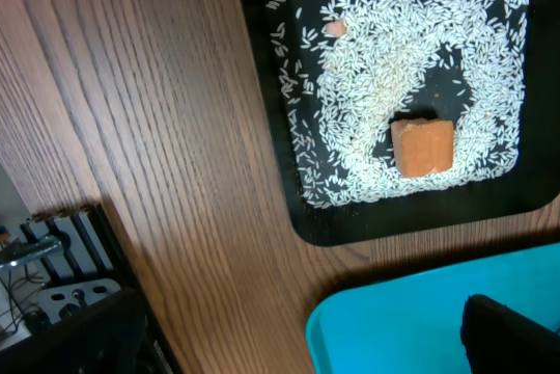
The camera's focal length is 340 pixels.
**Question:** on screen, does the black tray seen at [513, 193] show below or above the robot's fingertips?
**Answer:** Above.

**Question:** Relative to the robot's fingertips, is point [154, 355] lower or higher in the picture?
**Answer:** Lower.

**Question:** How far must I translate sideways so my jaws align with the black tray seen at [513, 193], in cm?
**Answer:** Right 16.5 cm.

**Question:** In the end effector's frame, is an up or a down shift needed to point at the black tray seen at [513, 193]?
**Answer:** Down.

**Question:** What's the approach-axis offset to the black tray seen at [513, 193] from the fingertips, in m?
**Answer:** 0.164 m.

